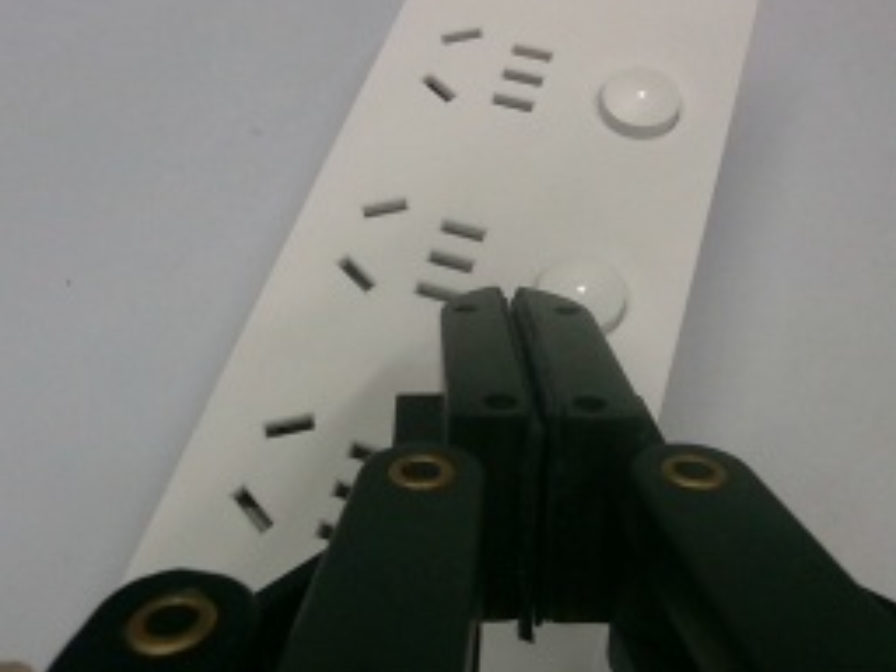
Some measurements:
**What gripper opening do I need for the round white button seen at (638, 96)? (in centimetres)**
Around 1.5 centimetres across.

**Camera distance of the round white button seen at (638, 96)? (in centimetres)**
Depth: 13.7 centimetres.

